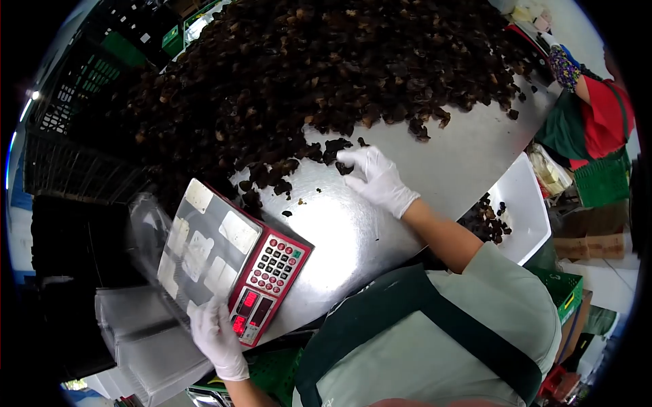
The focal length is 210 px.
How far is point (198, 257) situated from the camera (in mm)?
361

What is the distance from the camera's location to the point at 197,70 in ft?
1.174

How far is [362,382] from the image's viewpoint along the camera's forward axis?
164mm

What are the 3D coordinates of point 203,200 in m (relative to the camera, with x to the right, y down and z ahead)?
(-0.257, -0.012, 0.379)

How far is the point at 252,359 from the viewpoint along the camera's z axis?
0.469 metres

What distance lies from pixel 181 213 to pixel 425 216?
0.502 m

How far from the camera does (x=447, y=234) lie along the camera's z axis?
13.14 inches

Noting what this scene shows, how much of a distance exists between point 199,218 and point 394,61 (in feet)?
1.818

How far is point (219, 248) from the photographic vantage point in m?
0.360

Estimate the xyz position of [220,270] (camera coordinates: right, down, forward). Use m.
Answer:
(-0.206, 0.124, 0.353)

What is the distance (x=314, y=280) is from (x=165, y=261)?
36.4 cm

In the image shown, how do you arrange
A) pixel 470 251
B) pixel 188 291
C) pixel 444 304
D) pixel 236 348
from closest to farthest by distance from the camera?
pixel 444 304
pixel 236 348
pixel 470 251
pixel 188 291

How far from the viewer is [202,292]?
0.356 metres

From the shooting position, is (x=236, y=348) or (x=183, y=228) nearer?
(x=236, y=348)

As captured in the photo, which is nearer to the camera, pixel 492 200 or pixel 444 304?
pixel 444 304

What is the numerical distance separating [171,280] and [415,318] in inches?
19.69

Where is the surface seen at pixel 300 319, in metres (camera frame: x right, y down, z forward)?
(-0.061, 0.262, 0.429)

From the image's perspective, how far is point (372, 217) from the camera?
17.13 inches

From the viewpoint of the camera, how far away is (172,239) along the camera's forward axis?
14.90 inches

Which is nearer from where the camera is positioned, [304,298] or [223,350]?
[223,350]

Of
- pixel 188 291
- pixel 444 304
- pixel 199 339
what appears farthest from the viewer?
pixel 188 291

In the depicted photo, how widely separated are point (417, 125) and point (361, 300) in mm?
382

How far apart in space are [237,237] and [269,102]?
315 millimetres
